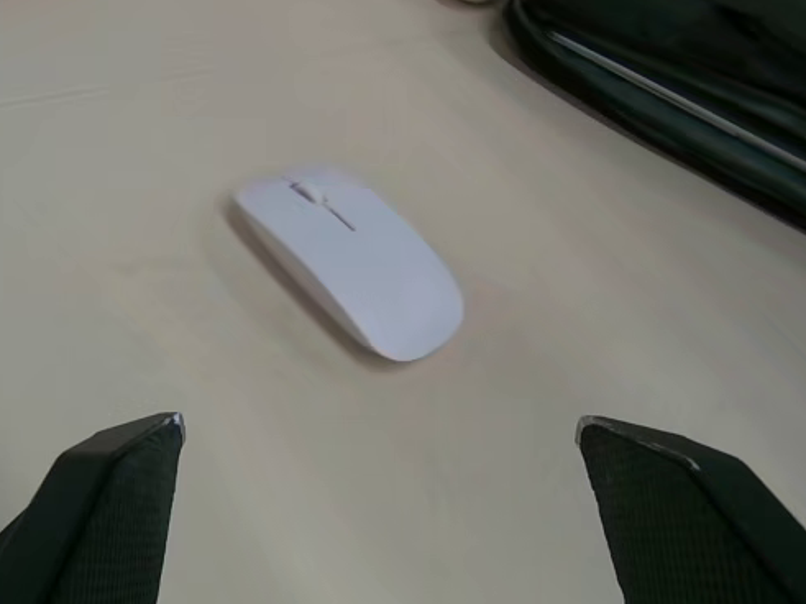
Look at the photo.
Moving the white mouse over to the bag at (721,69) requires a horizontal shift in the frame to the right.
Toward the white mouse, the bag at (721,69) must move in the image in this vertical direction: down.
